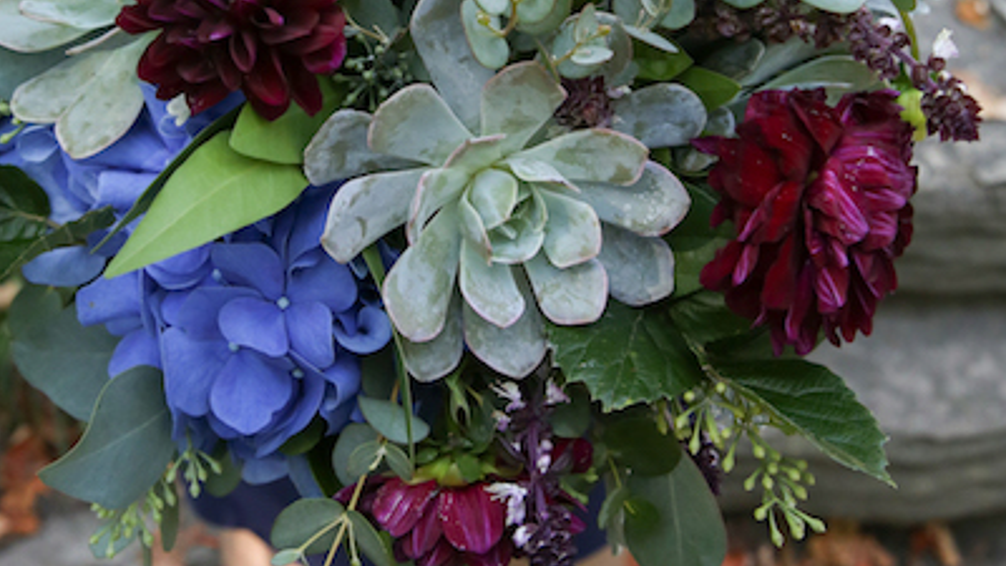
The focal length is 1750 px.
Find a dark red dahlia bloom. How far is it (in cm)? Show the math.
Location: (813, 212)
Edges: (783, 350), (831, 104)
Apparent span = sqrt((831 - 783)^2 + (350 - 104)^2) = 251 px
True span ≈ 7.9 cm
Distance from the camera = focal length * true span / apparent span = 1750 * 7.9 / 251 = 55.1 cm
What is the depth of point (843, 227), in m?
0.54
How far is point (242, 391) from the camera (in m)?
0.60
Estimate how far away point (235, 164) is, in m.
0.57
